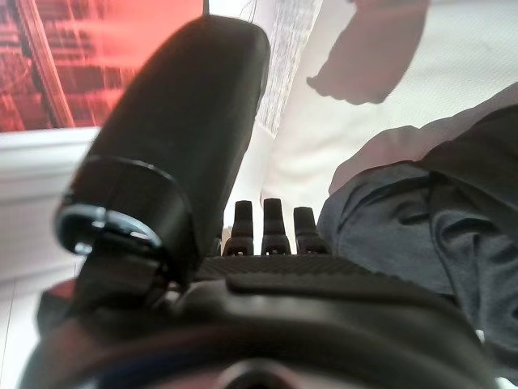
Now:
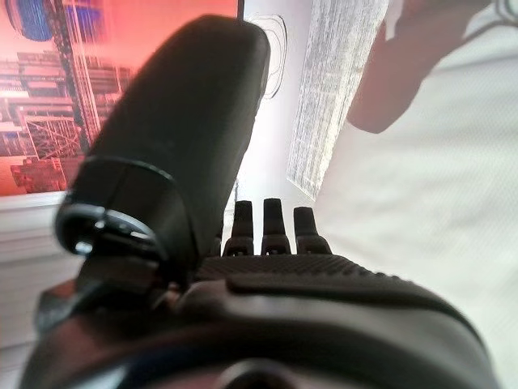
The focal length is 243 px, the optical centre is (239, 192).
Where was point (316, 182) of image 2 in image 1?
[284, 129]
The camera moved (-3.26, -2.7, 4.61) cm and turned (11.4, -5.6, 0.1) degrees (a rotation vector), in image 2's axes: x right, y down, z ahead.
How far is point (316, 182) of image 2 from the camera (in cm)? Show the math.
In image 1: (284, 129)
Lens distortion: small
Without the rotation = (284, 129) rotated by (-11.4, 5.6, -0.1) degrees = (307, 178)
Parallax in x = 307 - 316 = -9 px, too small to triangulate
Estimated depth ≈ 134.7 cm
